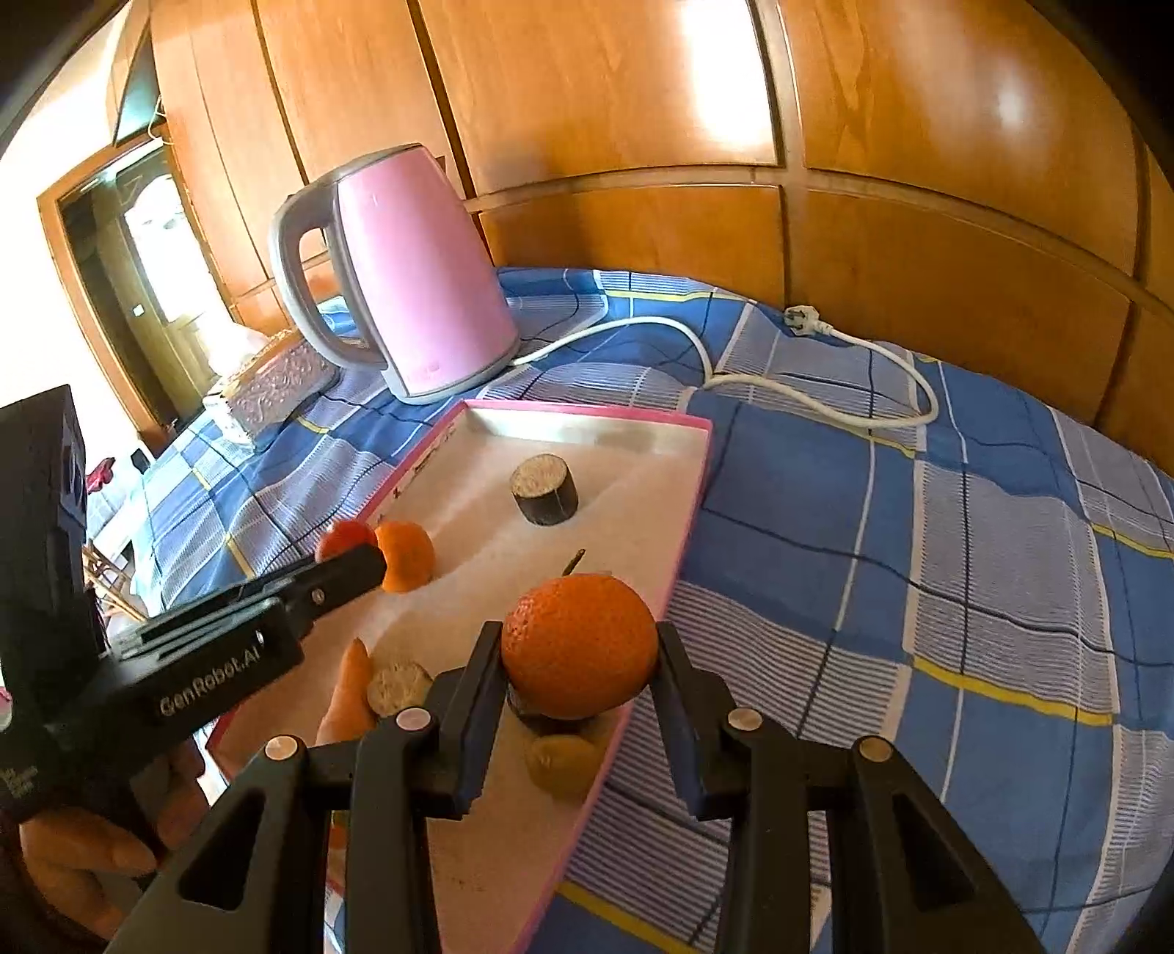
To grasp the orange seen at (580, 643), the gripper must open about 4 centimetres.
Out of the tray and the orange seen at (580, 643), closest to the camera is the orange.
The actual distance between the tray seen at (637, 465) and the orange seen at (580, 643) is close to 19 centimetres.
